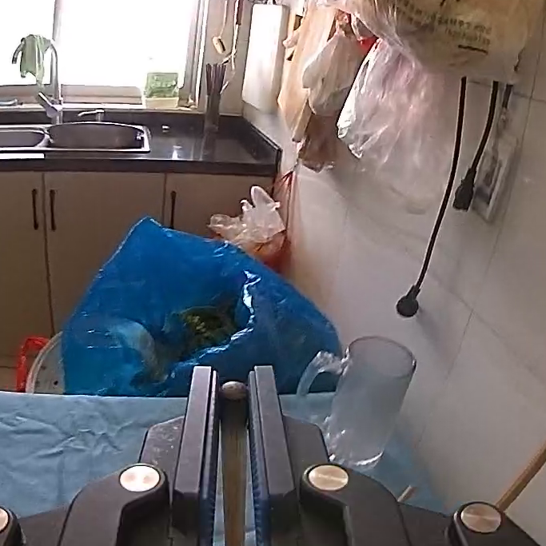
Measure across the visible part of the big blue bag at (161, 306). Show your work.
Actual size ≈ 40.9 cm
Opposite edges: (77, 306), (314, 306)
Size in the image = 314 − 77 = 237 px
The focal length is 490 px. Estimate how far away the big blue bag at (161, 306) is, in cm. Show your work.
Depth = focal length × actual size ÷ size in the image = 490 × 40.9 ÷ 237 = 84.6 cm
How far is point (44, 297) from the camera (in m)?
1.524
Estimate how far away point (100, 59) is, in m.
1.843
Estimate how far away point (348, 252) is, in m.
1.017
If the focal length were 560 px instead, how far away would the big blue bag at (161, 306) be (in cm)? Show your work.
Depth = focal length × actual size ÷ size in the image = 560 × 40.9 ÷ 237 = 96.6 cm
